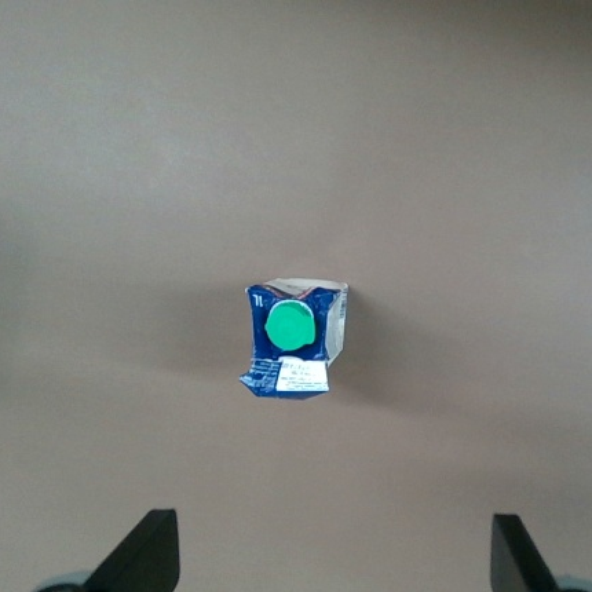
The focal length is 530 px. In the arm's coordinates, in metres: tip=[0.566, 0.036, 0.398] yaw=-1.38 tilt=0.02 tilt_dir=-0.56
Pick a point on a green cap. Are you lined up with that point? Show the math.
Green cap: at (291, 326)
Going straight down, the gripper lands at: (356, 350)
Error right in the picture ≈ -0.040 m
Error up in the picture ≈ 0.043 m
Picture right, in the arm's axes = (cos(yaw), sin(yaw)) = (cos(-1.38), sin(-1.38)) = (0.190, -0.982)
Picture up, in the arm's axes = (-sin(yaw), cos(yaw)) = (0.982, 0.190)
Move = error right × picture right + error up × picture up = -0.040 × (0.190, -0.982) + 0.043 × (0.982, 0.190) = (0.035, 0.047) m
Target = tip + move = (0.566, 0.036) + (0.035, 0.047) = (0.601, 0.083) m
Length of the move = √(0.035² + 0.047²) = 0.059 m
Lined up (within 0.02 m)? 0.059 ≥ 0.02, so no
